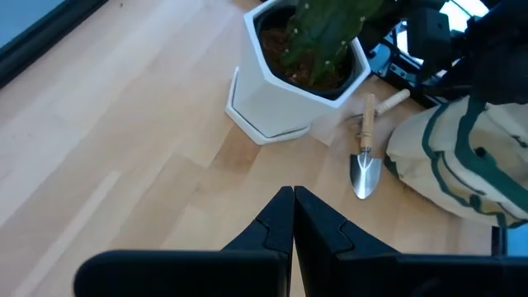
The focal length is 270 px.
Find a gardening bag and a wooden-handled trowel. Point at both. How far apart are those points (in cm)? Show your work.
Gardening bag: pixel (457, 149), depth ≈ 31.2 cm
Wooden-handled trowel: pixel (365, 165), depth ≈ 40.7 cm
Offset across the image ≈ 7.7 cm
Depth offset = 40.7 - 31.2 = 9.5 cm
Total distance = sqrt(offset across the image^2 + depth offset^2) = sqrt(7.7^2 + 9.5^2) = 12.2 cm
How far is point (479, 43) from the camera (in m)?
0.30
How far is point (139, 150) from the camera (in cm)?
31.9
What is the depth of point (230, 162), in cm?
35.0
